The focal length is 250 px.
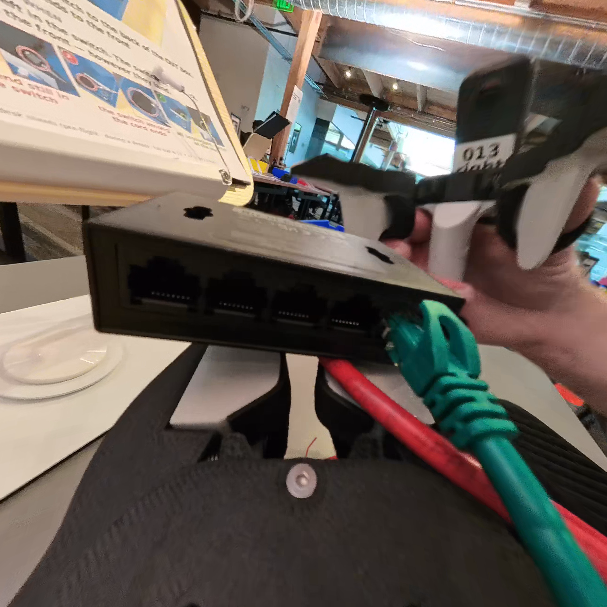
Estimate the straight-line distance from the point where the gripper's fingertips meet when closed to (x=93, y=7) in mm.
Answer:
230

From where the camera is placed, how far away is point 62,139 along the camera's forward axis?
0.11 meters

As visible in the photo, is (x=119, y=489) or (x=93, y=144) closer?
(x=119, y=489)

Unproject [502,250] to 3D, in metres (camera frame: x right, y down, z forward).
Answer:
(0.129, -0.034, 0.166)

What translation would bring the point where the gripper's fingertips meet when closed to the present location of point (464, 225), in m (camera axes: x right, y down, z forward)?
(0.105, -0.040, 0.023)

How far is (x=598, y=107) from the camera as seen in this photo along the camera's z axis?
82mm

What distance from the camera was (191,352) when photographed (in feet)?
0.27

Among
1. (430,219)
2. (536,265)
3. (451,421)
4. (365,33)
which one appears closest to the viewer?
(451,421)

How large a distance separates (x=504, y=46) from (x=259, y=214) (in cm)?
426.3

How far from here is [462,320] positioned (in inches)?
6.46

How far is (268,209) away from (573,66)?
147.21 inches

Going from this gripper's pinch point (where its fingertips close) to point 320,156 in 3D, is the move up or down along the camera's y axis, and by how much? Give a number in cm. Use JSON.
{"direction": "up", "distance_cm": 7.8}

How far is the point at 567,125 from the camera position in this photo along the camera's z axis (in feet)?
0.32

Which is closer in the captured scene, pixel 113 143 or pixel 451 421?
pixel 451 421

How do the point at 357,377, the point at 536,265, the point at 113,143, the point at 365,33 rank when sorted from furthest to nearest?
the point at 365,33
the point at 113,143
the point at 536,265
the point at 357,377

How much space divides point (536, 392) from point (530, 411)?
0.291ft

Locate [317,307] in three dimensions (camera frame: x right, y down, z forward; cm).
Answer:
(0.4, 0.1, 6.8)

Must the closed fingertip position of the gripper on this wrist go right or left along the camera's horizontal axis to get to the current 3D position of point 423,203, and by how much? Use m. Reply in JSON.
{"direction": "right", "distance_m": 0.090}

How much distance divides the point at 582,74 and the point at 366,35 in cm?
259.5

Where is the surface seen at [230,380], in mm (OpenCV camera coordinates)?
(-21, 22, 73)

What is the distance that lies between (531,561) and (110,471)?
7.9 centimetres

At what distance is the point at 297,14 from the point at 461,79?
10.176 ft

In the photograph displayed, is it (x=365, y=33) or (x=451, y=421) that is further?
(x=365, y=33)

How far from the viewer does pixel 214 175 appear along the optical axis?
190 millimetres

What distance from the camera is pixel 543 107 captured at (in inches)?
118.22

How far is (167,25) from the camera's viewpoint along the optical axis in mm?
220

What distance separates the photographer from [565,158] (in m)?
0.10
